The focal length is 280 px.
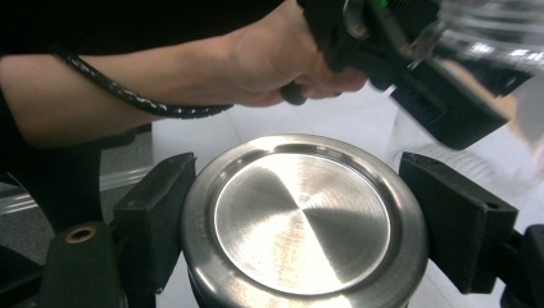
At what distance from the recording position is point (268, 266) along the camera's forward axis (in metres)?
0.065

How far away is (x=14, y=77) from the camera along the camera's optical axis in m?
0.224

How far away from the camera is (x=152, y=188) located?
0.070 metres

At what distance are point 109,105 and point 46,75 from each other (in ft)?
0.171

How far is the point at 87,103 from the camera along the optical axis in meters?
0.230

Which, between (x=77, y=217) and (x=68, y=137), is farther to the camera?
(x=77, y=217)

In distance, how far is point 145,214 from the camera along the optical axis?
2.38 inches

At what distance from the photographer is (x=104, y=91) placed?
8.78 inches

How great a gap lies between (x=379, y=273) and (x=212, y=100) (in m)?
0.194

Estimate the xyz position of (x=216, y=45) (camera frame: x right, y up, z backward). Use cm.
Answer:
(-4.1, 8.1, -20.7)

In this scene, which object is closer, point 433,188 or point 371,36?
point 433,188

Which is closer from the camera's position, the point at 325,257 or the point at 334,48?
the point at 325,257

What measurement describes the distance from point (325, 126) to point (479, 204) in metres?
0.312

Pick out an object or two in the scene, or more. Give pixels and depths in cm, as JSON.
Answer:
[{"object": "lid", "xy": [302, 218], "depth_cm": 7.3}]

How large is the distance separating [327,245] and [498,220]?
0.126 feet

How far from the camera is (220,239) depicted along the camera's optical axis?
0.227 ft

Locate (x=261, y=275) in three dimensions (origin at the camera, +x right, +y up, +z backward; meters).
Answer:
(-0.002, -0.027, -0.063)

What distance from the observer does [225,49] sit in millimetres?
202
